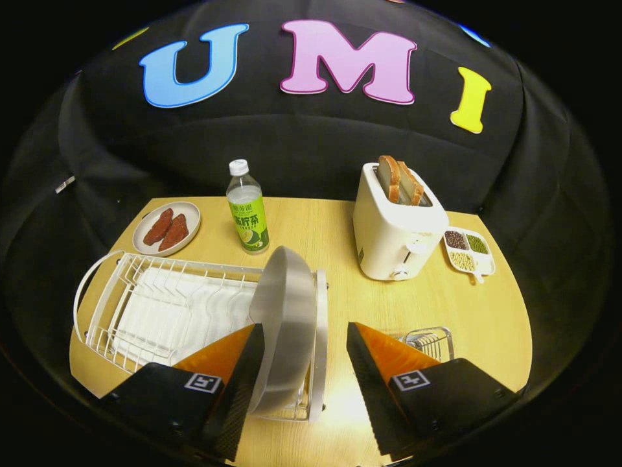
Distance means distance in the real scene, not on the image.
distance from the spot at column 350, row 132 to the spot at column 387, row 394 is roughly 56.1 centimeters
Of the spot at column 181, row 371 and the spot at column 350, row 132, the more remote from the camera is the spot at column 350, row 132.
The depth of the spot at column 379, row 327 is 29.4 centimeters.
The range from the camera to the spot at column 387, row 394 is 6.0 centimeters.
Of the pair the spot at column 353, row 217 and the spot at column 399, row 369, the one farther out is the spot at column 353, row 217.
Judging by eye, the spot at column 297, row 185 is 59.1 centimeters from the camera.
